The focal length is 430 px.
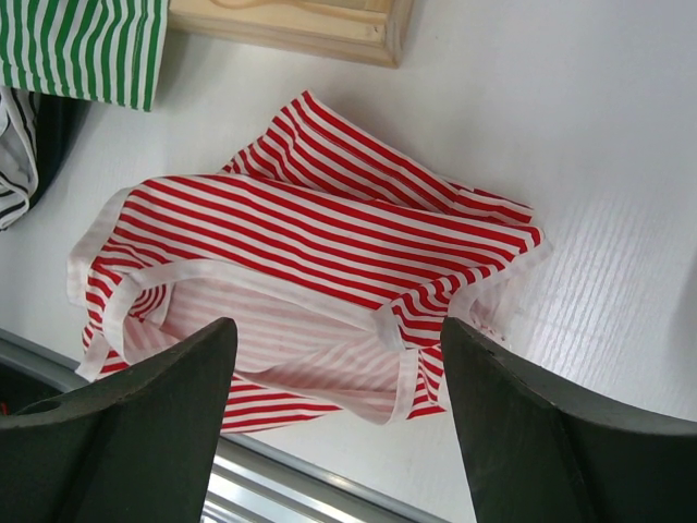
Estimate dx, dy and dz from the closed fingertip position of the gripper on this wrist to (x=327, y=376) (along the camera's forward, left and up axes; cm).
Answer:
(17.1, 1.2, -6.3)

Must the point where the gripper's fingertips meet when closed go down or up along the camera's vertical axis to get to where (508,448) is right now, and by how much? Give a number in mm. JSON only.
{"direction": "down", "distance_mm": 19}

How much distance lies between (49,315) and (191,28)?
30.8 cm

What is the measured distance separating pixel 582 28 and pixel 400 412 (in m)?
0.268

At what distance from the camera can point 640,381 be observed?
270 mm

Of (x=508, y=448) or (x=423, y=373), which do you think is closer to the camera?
(x=508, y=448)

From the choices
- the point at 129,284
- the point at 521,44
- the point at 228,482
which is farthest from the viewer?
the point at 228,482

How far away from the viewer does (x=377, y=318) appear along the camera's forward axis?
0.220 meters

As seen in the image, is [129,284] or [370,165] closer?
[129,284]

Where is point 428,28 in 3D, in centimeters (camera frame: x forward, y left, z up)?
(28.0, -5.3, 15.6)

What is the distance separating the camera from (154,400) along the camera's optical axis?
84mm

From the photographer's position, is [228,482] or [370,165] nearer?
[370,165]

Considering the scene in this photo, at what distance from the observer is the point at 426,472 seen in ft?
1.062

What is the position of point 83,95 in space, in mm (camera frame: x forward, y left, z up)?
(317, 199, 128)

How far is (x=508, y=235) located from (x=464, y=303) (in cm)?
4.4

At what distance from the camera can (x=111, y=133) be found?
0.367 m

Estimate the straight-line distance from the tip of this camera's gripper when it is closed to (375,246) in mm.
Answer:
108

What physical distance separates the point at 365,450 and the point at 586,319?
0.190 meters

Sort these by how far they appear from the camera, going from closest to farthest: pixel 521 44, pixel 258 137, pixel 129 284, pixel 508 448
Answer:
pixel 508 448 < pixel 129 284 < pixel 521 44 < pixel 258 137

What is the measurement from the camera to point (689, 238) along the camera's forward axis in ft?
0.827

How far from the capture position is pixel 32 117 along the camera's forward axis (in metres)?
0.351

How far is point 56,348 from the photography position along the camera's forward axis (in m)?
0.423

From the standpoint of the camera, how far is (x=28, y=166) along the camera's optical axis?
0.370 metres

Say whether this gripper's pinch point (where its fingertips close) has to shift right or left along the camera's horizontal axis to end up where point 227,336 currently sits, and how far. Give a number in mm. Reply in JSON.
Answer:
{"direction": "left", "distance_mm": 35}

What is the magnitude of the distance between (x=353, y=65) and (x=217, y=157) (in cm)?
12.8

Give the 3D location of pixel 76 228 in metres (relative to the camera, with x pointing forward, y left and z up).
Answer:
(0.394, 0.253, 0.034)

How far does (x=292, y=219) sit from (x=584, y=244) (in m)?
0.185
